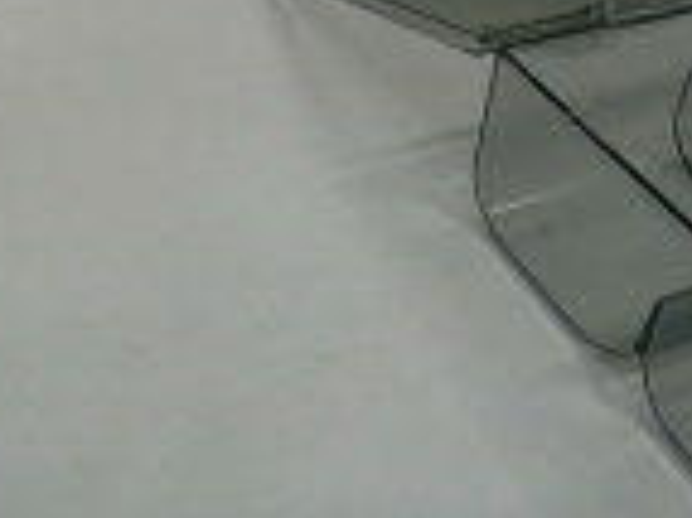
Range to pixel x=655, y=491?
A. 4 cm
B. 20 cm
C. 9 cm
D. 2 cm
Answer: B
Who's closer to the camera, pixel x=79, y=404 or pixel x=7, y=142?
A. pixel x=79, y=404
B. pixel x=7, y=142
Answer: A
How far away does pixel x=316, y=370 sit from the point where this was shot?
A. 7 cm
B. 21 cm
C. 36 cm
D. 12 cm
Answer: B
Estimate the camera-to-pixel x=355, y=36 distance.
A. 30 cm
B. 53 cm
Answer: A
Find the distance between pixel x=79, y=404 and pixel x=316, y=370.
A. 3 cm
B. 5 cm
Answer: B
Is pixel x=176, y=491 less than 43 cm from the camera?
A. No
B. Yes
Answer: B
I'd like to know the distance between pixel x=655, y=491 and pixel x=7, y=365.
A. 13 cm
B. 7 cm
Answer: A
